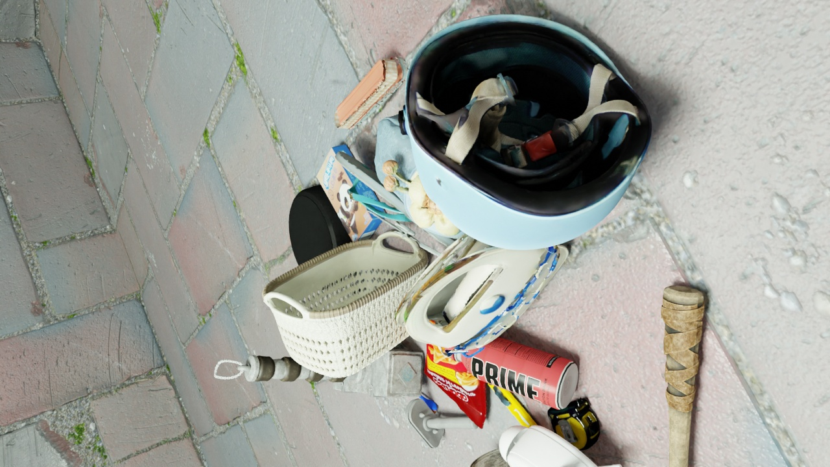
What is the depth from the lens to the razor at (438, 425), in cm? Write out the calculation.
Edge pixels: (410, 401), (477, 427)
Actual size across the line of sight ≈ 11.7 cm
Size in the image = √((477 − 410)² + (427 − 401)²) = 72 px
Focal length ≈ 600 px
Depth = focal length × actual size ÷ size in the image = 600 × 11.7 ÷ 72 = 97.5 cm
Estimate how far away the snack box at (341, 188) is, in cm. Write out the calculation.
Edge pixels: (329, 150), (375, 231)
Actual size across the line of sight ≈ 16.0 cm
Size in the image = √((375 − 329)² + (231 − 150)²) = 93 px
Depth = focal length × actual size ÷ size in the image = 600 × 16.0 ÷ 93 = 103.2 cm
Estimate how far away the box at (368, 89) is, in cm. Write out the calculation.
Edge pixels: (398, 59), (338, 128)
Actual size across the line of sight ≈ 14.0 cm
Size in the image = √((398 − 338)² + (128 − 59)²) = 91 px
Depth = focal length × actual size ÷ size in the image = 600 × 14.0 ÷ 91 = 92.3 cm
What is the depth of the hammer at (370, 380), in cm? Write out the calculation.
Edge pixels: (213, 373), (423, 373)
Actual size across the line of sight ≈ 34.3 cm
Size in the image = 423 − 213 = 210 px
Depth = focal length × actual size ÷ size in the image = 600 × 34.3 ÷ 210 = 98.0 cm
